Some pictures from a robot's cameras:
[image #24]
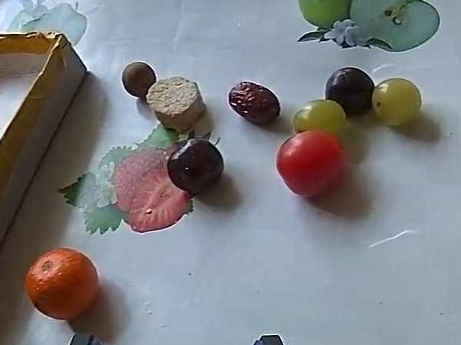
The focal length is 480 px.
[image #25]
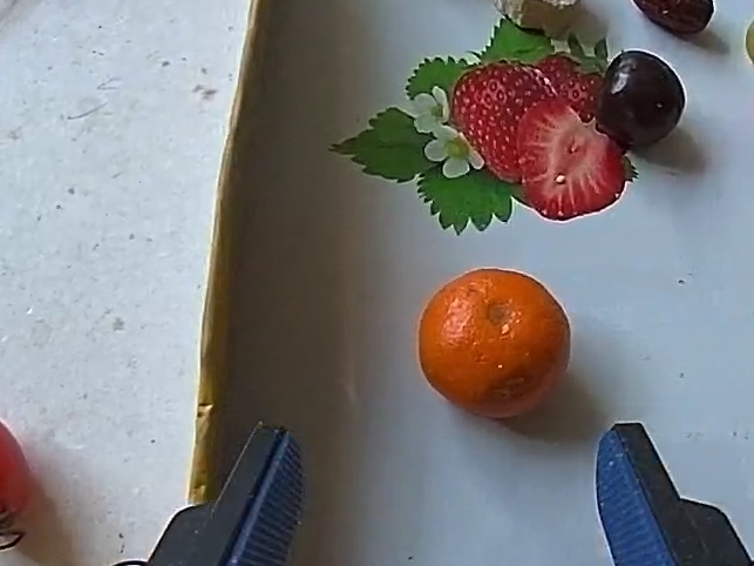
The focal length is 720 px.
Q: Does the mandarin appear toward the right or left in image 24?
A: left
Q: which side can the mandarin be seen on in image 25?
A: right
